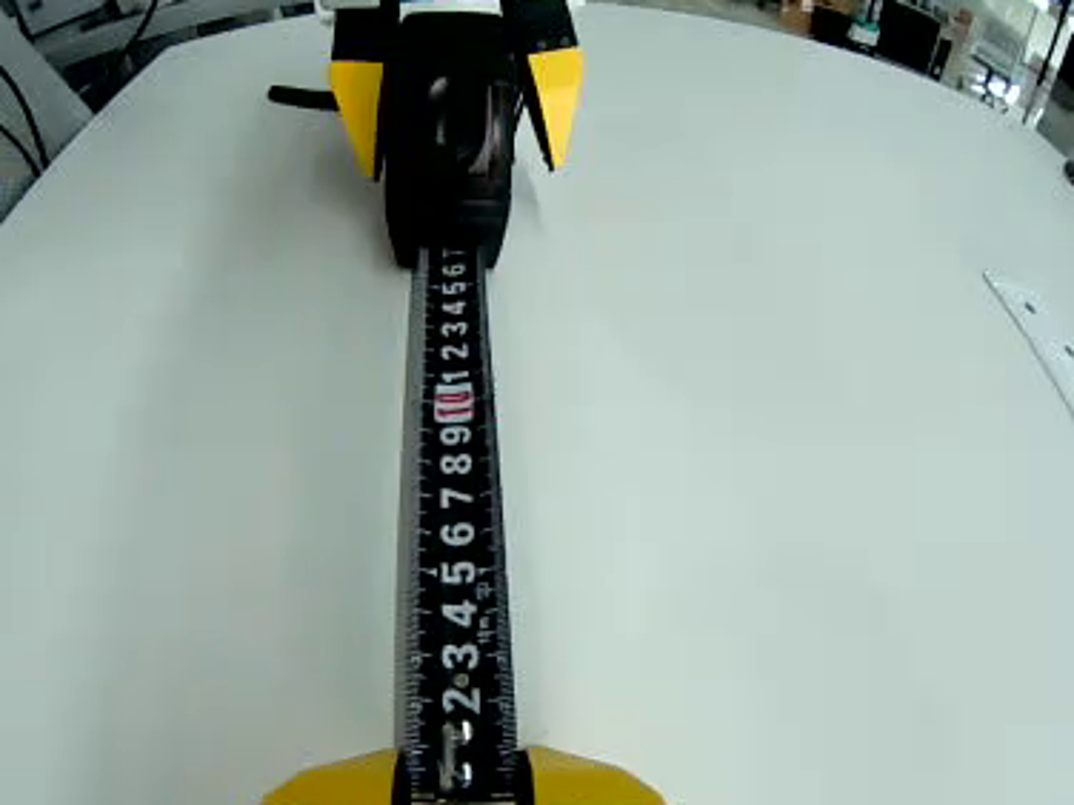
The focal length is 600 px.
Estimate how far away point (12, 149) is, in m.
0.295
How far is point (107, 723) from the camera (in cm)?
12.8
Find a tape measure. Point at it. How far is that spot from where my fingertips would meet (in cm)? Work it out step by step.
Where the fingertips would meet: pixel (486, 748), depth ≈ 12.5 cm
Tape measure: pixel (461, 743), depth ≈ 11.4 cm
Ahead = object depth − fingertip depth = 11.4 − 12.5 = -1.1 cm
Right of the fingertips ≈ -0.5 cm
Down from the fingertips ≈ -0.7 cm
Distance = √(ahead² + right² + down²) = √((-1.1)² + (-0.5)² + (-0.7)²) = 1.4 cm
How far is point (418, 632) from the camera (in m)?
0.126
